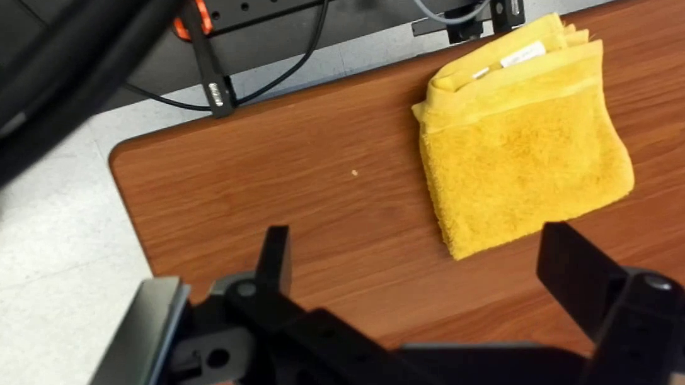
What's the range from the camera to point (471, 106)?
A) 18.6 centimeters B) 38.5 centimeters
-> B)
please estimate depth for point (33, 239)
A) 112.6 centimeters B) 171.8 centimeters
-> A)
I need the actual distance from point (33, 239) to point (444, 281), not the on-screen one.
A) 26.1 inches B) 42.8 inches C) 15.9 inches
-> B)
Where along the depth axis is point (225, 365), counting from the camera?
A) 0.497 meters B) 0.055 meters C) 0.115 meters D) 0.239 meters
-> C)
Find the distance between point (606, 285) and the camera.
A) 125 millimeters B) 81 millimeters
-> A)
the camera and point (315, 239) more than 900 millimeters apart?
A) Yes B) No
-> B)
